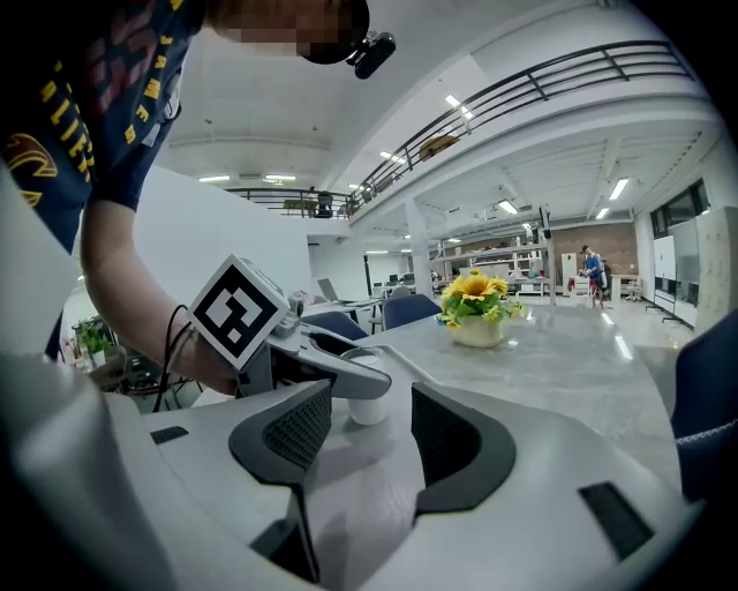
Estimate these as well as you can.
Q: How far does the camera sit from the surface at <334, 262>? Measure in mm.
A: 5090
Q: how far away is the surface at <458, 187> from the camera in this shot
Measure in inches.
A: 103.7
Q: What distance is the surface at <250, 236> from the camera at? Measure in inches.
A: 84.4
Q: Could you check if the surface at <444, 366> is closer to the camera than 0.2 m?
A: No.
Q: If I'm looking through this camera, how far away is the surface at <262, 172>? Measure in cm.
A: 452.3
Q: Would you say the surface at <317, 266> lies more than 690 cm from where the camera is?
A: No.
